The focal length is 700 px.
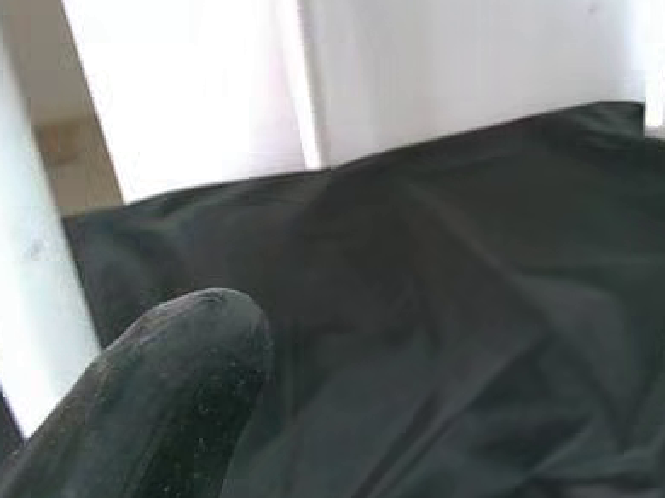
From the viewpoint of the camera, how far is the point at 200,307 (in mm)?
89

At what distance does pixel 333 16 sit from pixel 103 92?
0.211 meters

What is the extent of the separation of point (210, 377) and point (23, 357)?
147 mm

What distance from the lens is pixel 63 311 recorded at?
211mm

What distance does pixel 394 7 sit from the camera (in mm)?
646

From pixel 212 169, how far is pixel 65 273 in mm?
458

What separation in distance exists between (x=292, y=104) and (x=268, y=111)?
2.3 cm

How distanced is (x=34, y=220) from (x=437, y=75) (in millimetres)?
533

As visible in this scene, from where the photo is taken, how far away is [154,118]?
0.641m

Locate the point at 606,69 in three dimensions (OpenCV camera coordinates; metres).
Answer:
(0.287, -0.190, 0.706)

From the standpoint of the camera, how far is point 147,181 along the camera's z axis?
656 mm

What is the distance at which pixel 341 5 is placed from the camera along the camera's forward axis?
63.5 centimetres

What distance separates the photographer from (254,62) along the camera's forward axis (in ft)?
2.098

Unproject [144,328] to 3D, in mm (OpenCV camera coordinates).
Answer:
(-22, 9, 84)

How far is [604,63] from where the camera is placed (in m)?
0.704

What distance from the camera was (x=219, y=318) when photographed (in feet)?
0.292

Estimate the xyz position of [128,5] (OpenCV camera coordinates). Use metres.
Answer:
(-0.167, -0.201, 0.609)
